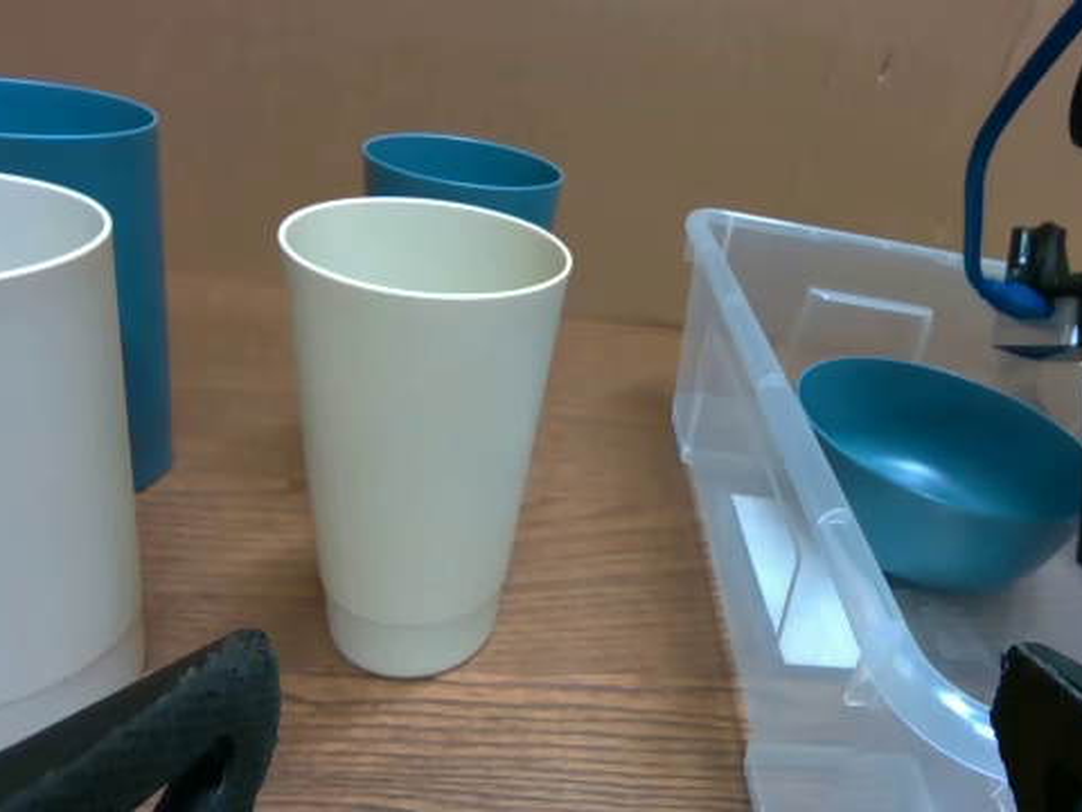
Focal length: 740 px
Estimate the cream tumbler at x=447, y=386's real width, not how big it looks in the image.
0.074 m
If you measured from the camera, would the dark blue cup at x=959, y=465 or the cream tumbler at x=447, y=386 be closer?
the cream tumbler
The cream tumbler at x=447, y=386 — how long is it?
0.176 m
